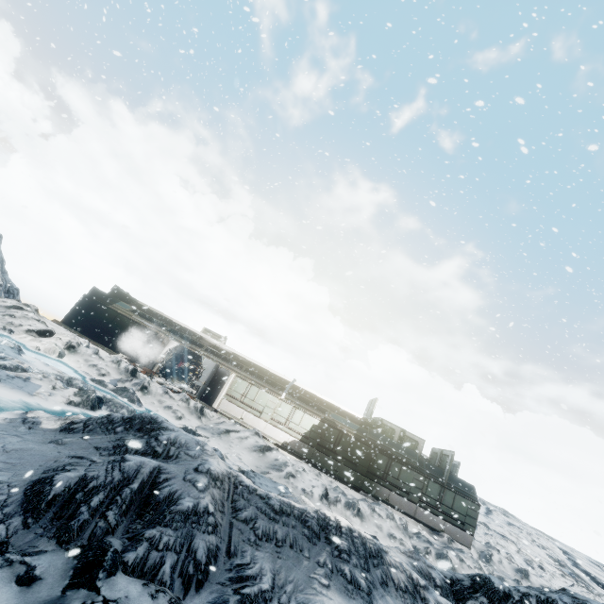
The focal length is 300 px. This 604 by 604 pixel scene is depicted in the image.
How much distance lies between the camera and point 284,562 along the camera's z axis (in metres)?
5.05

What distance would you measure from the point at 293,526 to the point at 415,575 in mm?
3435

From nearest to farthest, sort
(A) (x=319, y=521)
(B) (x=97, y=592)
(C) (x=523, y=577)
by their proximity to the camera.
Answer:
(B) (x=97, y=592) < (A) (x=319, y=521) < (C) (x=523, y=577)

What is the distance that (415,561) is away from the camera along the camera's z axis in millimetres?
8602

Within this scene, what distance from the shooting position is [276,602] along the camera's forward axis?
4.29 meters

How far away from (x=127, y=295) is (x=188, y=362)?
340 inches

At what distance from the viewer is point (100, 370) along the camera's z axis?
662 inches

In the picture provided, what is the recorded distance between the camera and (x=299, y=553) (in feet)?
17.6

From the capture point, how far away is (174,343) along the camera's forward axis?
22438 millimetres

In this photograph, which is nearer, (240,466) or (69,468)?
(69,468)

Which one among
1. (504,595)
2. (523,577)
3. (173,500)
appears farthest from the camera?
(523,577)

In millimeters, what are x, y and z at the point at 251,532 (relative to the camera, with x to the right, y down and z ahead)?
(-882, 4032, 5277)

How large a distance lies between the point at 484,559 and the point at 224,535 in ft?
73.2

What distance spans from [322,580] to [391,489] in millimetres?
17143

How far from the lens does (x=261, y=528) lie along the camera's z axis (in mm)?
5426

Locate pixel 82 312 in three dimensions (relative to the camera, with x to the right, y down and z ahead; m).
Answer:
(-17.32, 0.86, 23.84)

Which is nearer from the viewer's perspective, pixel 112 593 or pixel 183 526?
pixel 112 593

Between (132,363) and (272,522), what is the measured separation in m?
19.3

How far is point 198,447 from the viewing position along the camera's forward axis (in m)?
6.88

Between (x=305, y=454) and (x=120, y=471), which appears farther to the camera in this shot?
(x=305, y=454)

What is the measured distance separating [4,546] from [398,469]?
20665 mm

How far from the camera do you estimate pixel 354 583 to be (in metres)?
5.30

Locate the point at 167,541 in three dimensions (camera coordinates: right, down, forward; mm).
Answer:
(-1913, 3404, 4297)
